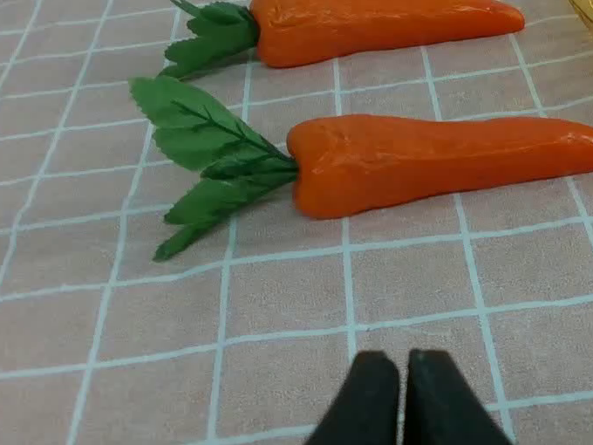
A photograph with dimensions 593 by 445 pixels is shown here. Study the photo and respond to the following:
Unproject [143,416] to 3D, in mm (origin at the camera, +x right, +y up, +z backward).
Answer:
(-51, -65, -273)

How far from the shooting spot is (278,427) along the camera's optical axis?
0.26m

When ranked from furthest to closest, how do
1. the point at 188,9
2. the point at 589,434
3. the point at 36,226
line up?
1. the point at 188,9
2. the point at 36,226
3. the point at 589,434

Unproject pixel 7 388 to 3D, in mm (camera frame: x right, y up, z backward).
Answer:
(-101, -59, -293)

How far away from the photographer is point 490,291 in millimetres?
286

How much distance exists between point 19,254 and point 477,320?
7.66 inches

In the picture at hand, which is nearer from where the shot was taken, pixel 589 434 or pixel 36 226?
pixel 589 434

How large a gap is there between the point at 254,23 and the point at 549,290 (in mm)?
218

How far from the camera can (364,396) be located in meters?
0.10

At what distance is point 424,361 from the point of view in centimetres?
11.0

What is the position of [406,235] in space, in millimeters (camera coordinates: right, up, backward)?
(44, -5, -315)

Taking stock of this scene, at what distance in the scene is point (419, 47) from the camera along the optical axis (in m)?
0.42

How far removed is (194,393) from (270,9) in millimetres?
215

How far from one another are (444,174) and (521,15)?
0.16 meters

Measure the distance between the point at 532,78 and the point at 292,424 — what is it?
22.2cm

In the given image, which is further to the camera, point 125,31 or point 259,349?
point 125,31

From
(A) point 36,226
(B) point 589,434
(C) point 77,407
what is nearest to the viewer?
(B) point 589,434

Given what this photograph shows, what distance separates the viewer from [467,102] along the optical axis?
38.0cm

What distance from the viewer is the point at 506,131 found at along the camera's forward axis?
322 mm

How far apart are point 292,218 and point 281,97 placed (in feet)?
0.32

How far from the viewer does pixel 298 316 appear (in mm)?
292

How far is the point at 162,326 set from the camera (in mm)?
301

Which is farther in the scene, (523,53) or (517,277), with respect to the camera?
(523,53)
